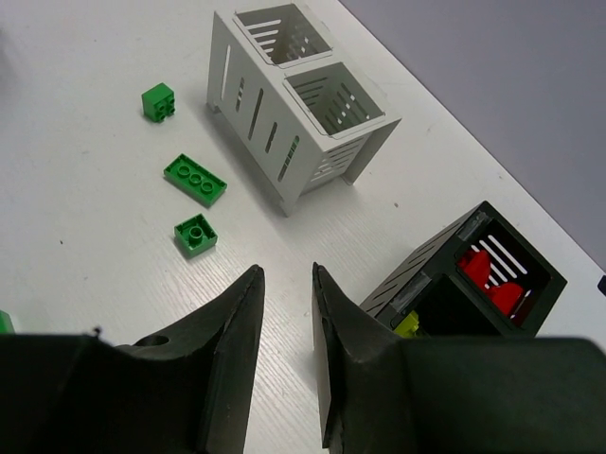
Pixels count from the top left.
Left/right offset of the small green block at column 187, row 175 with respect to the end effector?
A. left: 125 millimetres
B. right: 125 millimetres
A
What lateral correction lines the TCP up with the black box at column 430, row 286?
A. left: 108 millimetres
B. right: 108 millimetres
B
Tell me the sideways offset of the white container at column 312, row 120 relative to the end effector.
right: 14 millimetres
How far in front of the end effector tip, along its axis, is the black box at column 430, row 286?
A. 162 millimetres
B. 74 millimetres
B
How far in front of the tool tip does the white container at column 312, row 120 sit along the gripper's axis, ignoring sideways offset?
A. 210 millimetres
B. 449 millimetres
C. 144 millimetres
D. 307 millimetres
A
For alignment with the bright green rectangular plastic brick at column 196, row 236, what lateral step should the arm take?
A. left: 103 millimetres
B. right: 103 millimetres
A
